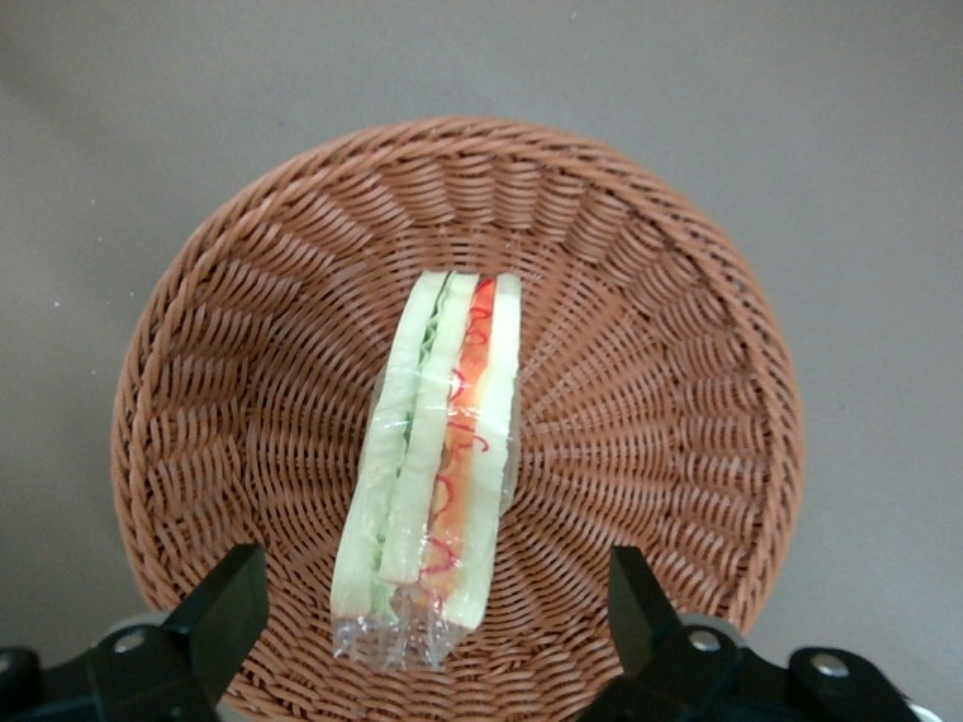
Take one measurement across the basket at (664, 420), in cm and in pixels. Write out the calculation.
True span ≈ 28.7 cm
Opposite edges: (115, 419), (801, 419)
Span in pixels = 801 - 115 = 686 px
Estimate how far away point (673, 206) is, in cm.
23.5
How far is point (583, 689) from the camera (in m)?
0.28
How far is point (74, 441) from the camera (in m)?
0.29
